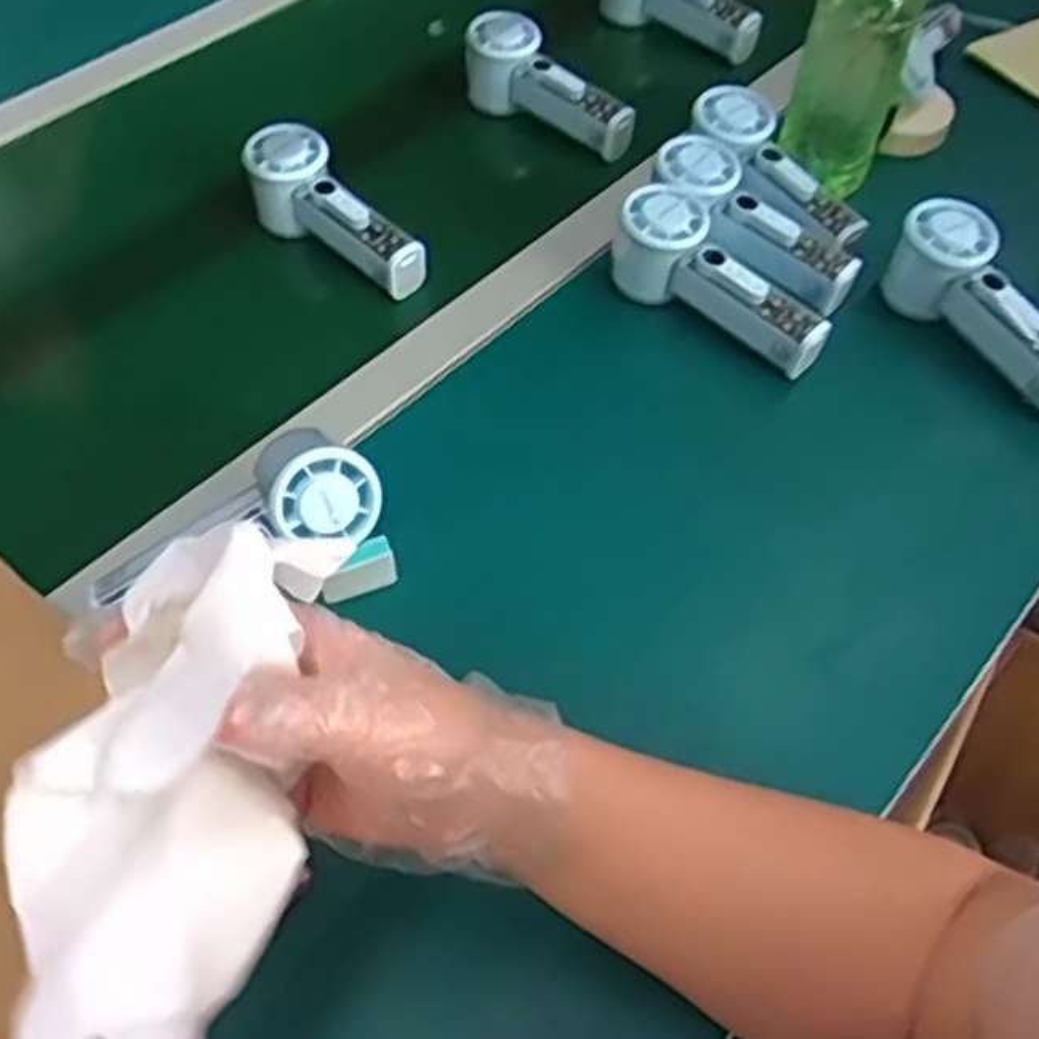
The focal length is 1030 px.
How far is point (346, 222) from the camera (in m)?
0.68
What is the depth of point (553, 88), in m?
0.77
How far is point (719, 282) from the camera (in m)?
0.64
